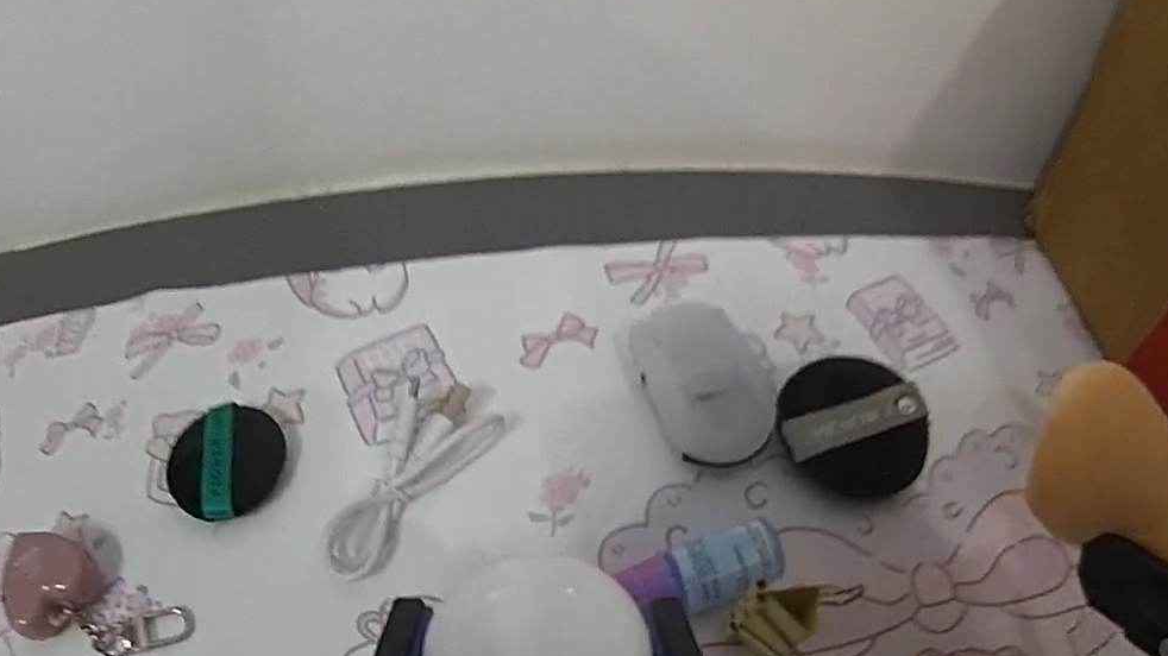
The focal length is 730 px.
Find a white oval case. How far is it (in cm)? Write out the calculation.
Position in the image: (699, 399)
Endpoints: (665, 304), (747, 460)
Size in pixels = √((747 - 665)² + (460 - 304)²) = 176 px
Physical size ≈ 5.9 cm
Distance = focal length · physical size / size in pixels = 730 · 5.9 / 176 = 24.5 cm
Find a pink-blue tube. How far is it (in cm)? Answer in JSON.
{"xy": [705, 566], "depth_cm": 19.0}
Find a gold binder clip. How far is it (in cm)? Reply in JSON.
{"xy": [783, 619], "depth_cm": 17.2}
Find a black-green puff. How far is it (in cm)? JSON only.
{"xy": [226, 459], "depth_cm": 21.4}
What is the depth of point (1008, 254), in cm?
28.6
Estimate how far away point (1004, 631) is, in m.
0.20
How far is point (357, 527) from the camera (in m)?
0.22
